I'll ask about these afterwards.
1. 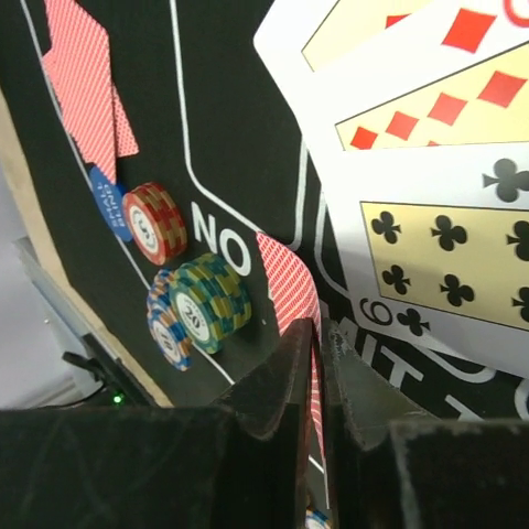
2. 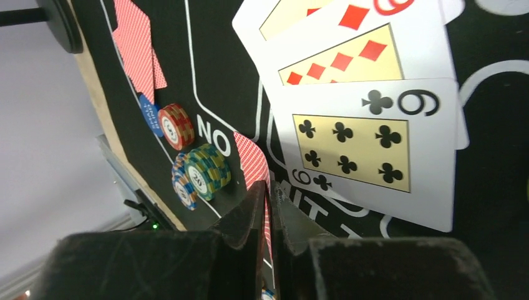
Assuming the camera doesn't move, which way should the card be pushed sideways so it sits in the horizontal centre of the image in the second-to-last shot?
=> left
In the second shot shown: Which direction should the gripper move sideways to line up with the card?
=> right
